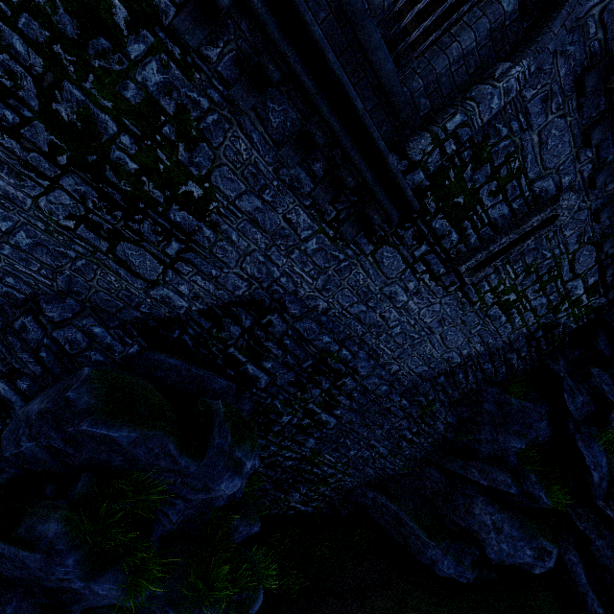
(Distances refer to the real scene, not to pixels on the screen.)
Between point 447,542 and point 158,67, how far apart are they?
49.1 ft

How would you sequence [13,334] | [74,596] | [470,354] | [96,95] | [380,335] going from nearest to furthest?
[96,95], [74,596], [13,334], [380,335], [470,354]

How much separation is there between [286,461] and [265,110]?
927 cm

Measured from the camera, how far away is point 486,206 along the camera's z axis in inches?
244

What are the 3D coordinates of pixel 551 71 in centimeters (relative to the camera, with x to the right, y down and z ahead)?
(387, -374, 487)

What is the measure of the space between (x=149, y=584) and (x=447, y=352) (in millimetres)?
8595

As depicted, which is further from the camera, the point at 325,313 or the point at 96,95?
the point at 325,313

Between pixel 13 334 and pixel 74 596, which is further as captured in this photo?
pixel 13 334

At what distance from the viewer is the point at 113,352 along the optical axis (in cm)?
616

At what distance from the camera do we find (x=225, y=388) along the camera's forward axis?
290 inches

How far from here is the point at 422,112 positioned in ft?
17.4

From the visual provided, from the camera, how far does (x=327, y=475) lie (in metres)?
10.8

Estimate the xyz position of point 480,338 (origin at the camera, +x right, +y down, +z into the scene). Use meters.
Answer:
(4.99, 0.90, 8.84)

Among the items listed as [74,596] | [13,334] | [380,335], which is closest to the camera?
[74,596]

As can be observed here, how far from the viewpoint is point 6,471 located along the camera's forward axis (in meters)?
5.32

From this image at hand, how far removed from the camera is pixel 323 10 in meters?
4.29

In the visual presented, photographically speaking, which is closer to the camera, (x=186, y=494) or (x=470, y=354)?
(x=186, y=494)

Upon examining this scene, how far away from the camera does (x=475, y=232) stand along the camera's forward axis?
655 centimetres

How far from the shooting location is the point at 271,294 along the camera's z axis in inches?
264

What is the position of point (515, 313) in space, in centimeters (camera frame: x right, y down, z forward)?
(571, 17, 841)

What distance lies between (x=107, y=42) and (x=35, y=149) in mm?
1846

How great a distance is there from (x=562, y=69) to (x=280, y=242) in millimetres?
5335

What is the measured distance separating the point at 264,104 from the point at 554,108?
4904 mm
